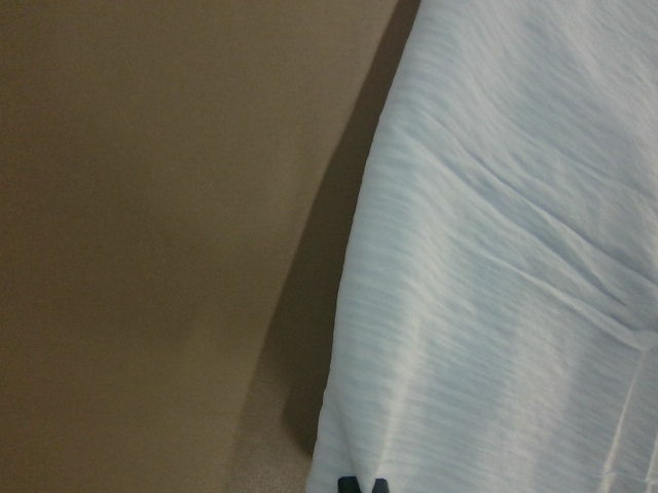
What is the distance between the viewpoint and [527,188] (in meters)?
0.207

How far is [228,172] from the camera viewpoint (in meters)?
0.172

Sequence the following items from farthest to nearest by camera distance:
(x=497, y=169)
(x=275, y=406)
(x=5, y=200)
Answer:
(x=497, y=169), (x=275, y=406), (x=5, y=200)

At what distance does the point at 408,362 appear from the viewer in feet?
0.600

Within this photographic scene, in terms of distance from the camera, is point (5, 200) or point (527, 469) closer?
point (5, 200)

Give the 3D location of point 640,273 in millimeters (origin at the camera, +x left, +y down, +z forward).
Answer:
(-149, 12, 228)

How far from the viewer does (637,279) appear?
0.749 feet

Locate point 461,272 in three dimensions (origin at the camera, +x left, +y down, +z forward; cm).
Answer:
(-5.4, 1.0, 19.7)

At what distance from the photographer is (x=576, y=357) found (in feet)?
0.718

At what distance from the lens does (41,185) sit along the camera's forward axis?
0.154 m

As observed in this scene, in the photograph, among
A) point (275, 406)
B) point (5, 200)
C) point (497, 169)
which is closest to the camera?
point (5, 200)

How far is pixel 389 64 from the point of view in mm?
189

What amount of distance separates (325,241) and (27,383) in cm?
11.1

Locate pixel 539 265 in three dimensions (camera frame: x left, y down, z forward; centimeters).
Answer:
(-9.2, 0.7, 21.0)

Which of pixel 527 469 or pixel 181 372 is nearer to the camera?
pixel 181 372

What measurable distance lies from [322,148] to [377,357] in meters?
0.080

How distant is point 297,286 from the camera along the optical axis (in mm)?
181

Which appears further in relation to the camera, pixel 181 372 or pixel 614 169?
pixel 614 169

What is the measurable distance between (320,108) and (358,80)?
0.064ft

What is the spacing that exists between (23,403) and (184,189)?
0.087 meters

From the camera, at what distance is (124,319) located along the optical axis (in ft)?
0.536

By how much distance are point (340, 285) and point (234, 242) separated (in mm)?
41

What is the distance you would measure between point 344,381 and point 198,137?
0.099 m
